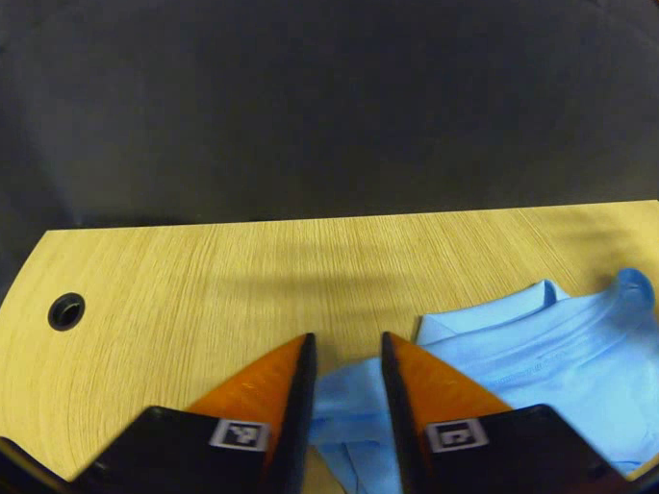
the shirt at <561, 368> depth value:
17cm
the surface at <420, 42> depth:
17cm
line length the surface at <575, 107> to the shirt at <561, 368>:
27cm
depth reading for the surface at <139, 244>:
30cm
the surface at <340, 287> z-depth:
26cm
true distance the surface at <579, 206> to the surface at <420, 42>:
35cm
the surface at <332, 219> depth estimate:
32cm
